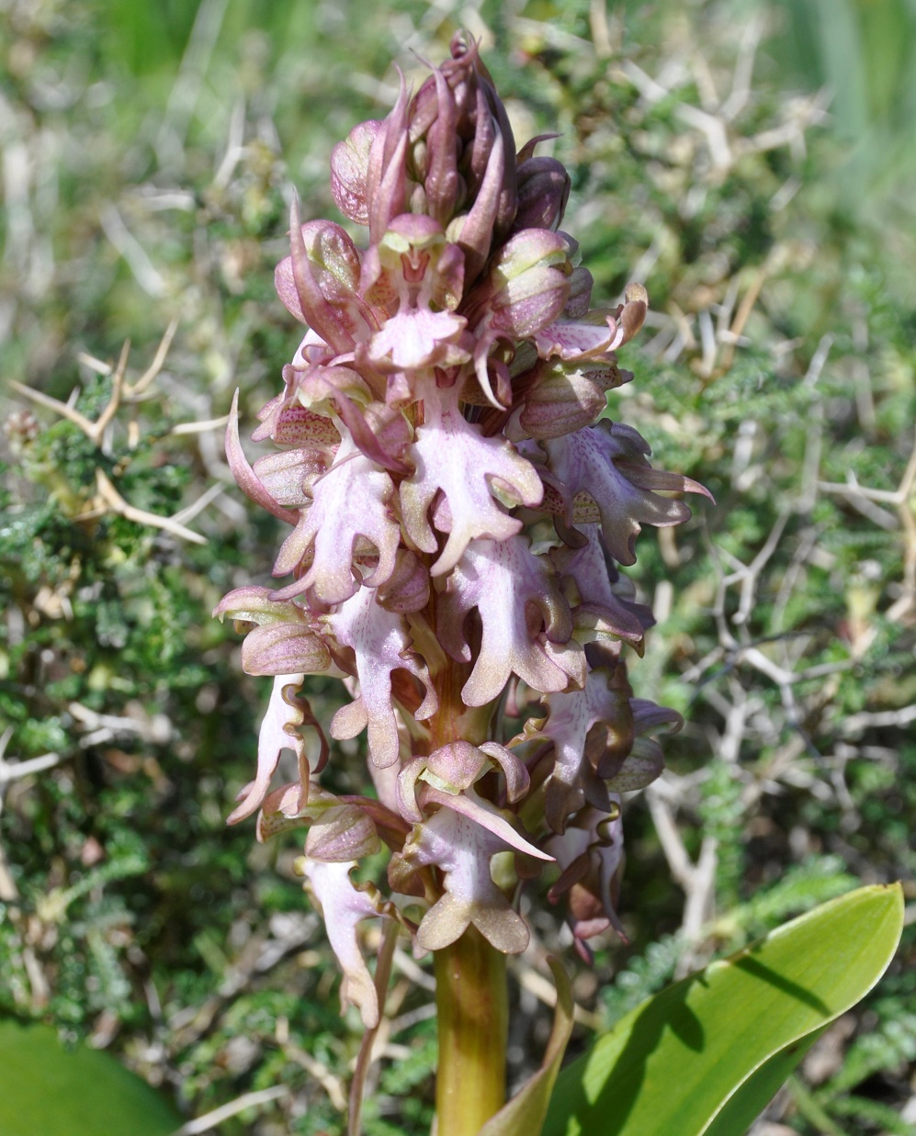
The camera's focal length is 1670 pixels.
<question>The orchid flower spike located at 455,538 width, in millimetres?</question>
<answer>57 millimetres</answer>
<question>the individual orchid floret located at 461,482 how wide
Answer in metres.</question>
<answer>0.016 metres</answer>
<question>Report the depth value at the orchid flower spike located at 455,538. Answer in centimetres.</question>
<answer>19.1 centimetres</answer>
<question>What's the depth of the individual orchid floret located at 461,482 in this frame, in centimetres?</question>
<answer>19.4 centimetres</answer>
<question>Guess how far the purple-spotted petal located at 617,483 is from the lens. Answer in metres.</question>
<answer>0.208 metres</answer>
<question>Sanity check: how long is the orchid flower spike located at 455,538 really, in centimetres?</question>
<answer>10.9 centimetres</answer>
